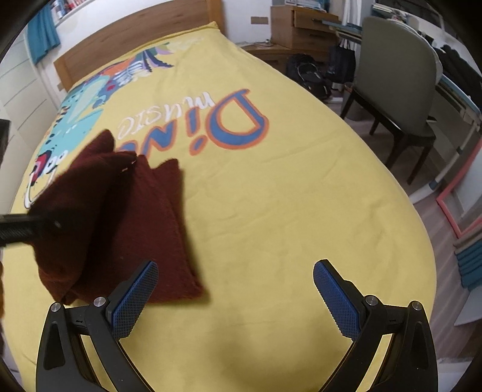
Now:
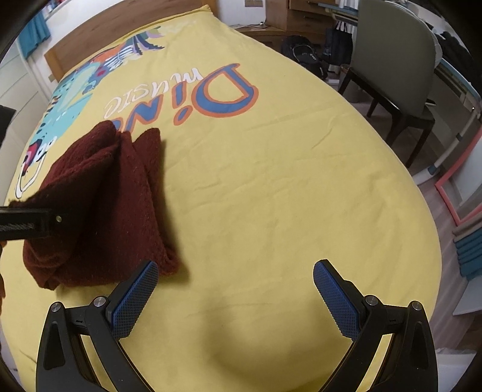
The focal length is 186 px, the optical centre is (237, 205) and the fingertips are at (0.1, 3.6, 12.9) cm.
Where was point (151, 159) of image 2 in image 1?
[174, 191]
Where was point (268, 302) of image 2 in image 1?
[279, 320]
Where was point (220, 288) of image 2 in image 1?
[237, 308]
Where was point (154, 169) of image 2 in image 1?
[177, 200]
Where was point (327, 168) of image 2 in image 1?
[333, 198]
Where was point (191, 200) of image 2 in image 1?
[210, 230]
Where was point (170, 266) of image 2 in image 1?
[197, 291]
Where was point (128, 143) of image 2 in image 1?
[146, 168]
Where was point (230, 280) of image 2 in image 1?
[246, 301]
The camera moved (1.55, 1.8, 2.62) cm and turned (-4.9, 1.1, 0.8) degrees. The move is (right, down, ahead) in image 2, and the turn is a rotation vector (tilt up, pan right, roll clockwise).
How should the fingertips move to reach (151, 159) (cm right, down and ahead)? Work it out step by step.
Same point in image 1: (174, 191)
Lens distortion: too large to triangulate
Depth ≈ 22.1 cm
Right of the camera ≈ -11.3 cm
Down from the camera ≈ -6.0 cm
Offset = (right, down, depth) - fingertips = (-11.3, -6.0, 22.1) - (0.1, 3.6, 12.9) = (-11.4, -9.6, 9.2) cm
Between the fingers? no
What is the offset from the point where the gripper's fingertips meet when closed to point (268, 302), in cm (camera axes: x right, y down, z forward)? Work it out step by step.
Same point in image 1: (279, 320)
Lens distortion: too large to triangulate
Depth ≈ 16.8 cm
Right of the camera ≈ 3.1 cm
Down from the camera ≈ 9.8 cm
Offset = (right, down, depth) - fingertips = (3.1, 9.8, 16.8) - (0.1, 3.6, 12.9) = (3.0, 6.2, 3.9) cm
Between the fingers? no
